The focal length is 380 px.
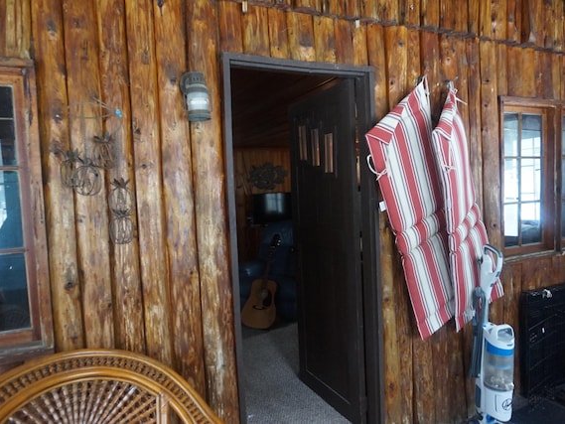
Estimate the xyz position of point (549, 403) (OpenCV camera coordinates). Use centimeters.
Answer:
(189, 136, 271)

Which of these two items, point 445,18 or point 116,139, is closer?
point 116,139

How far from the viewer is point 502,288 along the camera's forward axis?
2670 mm

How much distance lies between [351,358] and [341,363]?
0.15m

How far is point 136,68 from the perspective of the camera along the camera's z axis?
1681mm

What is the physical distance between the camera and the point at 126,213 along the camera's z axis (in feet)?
5.49

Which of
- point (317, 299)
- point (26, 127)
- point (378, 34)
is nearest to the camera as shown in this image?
point (26, 127)

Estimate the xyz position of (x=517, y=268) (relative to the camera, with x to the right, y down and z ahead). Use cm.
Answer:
(168, 41, 274)

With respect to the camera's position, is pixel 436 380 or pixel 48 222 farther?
pixel 436 380

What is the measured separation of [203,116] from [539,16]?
2.54 metres

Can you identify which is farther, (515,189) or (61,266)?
(515,189)

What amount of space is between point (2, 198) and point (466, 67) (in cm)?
261

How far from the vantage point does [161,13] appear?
5.66 ft

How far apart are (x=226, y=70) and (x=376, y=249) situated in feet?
4.11

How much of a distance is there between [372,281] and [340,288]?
319mm

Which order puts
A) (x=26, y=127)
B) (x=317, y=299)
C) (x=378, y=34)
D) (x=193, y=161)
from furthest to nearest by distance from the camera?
(x=317, y=299)
(x=378, y=34)
(x=193, y=161)
(x=26, y=127)

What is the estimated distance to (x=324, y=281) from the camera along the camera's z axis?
8.70ft

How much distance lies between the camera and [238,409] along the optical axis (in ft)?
6.27

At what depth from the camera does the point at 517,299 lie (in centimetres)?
274

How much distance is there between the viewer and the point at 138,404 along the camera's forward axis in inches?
62.0

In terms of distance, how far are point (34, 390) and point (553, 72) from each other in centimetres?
358

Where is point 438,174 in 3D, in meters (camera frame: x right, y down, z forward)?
(0.87, -0.21, 2.13)

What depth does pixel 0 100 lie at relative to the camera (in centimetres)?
152
